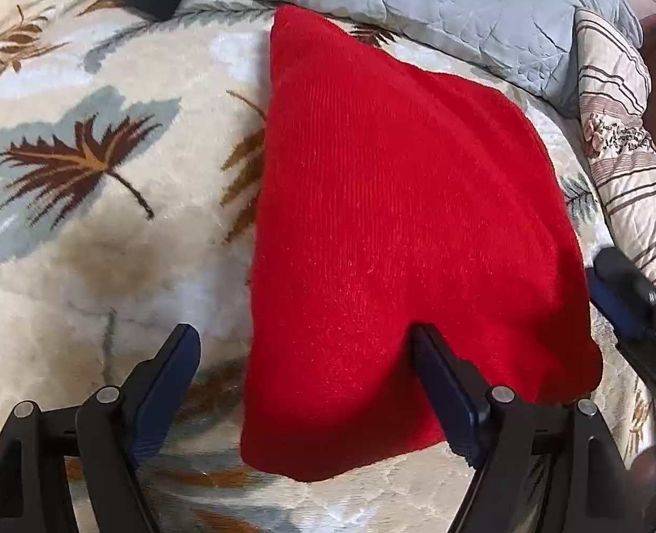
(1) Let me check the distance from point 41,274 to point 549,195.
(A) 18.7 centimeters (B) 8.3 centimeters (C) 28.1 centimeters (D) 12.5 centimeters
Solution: C
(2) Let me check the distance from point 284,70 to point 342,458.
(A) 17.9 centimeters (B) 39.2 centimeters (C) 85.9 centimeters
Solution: A
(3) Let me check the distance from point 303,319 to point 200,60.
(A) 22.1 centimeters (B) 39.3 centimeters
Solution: A
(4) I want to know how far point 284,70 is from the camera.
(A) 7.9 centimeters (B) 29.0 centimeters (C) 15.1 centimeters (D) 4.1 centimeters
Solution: C
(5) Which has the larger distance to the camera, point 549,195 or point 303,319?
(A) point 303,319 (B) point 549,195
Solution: B
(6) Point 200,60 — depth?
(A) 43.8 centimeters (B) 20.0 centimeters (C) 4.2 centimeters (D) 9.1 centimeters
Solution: B
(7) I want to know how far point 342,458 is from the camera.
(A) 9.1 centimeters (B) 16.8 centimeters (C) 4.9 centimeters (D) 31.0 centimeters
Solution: A
